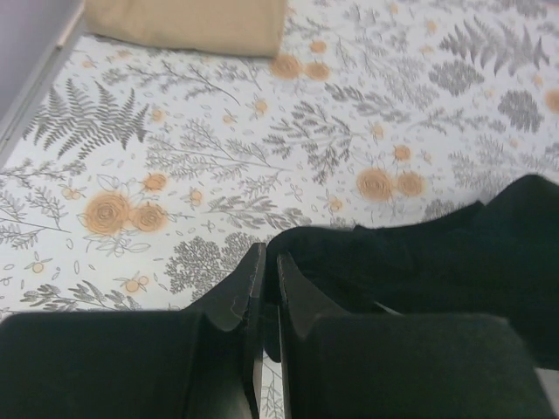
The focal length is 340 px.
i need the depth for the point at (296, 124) That's 389 mm.
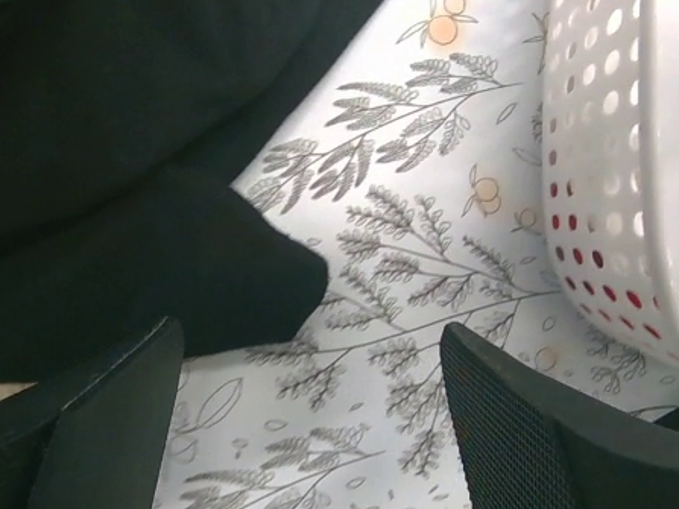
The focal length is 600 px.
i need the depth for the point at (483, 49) That's 222 mm.
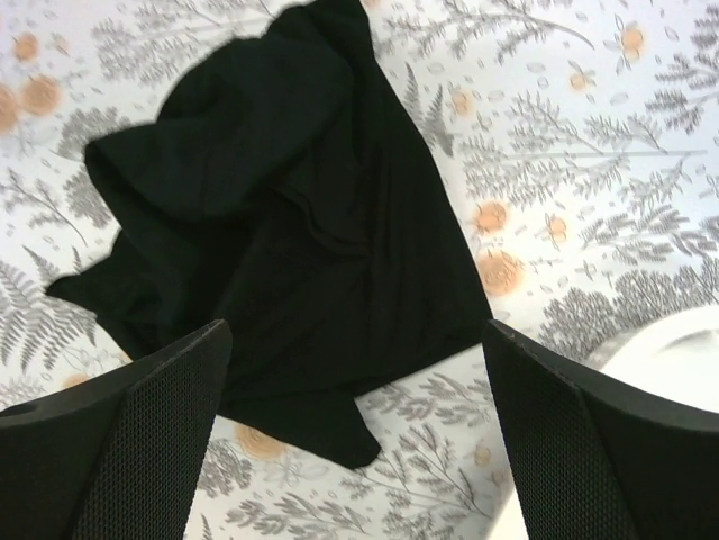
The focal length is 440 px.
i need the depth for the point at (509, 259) That's 301 mm.
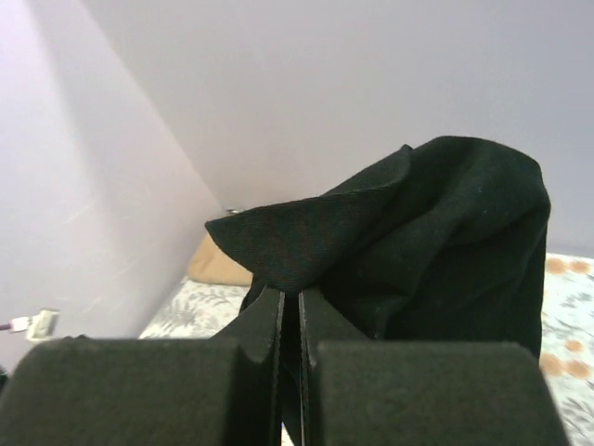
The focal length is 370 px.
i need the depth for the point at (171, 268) That's 1070 mm.
